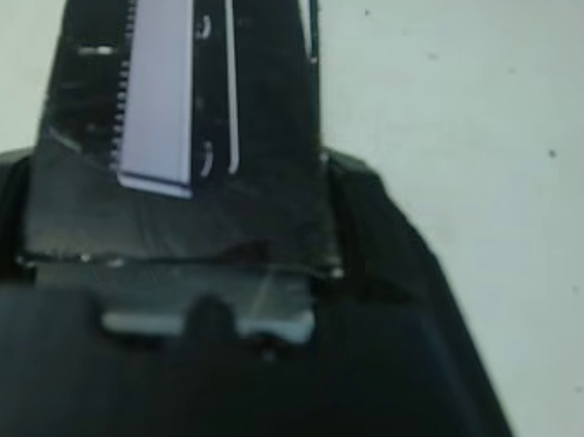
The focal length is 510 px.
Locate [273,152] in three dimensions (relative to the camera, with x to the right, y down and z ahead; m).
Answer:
(-0.003, -0.012, 0.092)

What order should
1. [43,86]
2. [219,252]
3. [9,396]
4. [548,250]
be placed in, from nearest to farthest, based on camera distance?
[9,396] → [219,252] → [43,86] → [548,250]

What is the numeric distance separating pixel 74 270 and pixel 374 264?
4.6 cm

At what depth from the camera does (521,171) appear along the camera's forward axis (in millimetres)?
215

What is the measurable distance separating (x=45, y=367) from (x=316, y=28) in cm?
18.1

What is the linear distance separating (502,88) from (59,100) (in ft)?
0.630

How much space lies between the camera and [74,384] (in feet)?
0.149

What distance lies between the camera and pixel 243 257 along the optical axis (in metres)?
0.080

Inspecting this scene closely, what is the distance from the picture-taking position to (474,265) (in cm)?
18.7

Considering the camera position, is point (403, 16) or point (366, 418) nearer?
point (366, 418)

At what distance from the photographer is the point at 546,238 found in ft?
0.675

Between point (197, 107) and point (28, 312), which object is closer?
point (28, 312)

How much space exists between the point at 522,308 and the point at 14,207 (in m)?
0.165

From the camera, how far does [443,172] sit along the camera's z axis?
19.8 centimetres

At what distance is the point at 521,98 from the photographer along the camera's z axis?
0.232 metres

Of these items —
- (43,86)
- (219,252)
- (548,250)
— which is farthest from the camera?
(548,250)

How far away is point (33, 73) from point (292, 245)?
0.111m

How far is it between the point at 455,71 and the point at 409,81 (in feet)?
0.082

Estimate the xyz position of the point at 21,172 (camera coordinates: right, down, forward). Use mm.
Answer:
(-49, -8, 85)

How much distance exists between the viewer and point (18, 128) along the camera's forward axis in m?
0.135

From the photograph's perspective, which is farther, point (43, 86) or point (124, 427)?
point (43, 86)

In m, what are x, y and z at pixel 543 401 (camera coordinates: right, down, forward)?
(0.074, 0.055, 0.177)

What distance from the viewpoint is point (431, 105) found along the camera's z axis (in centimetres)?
21.0
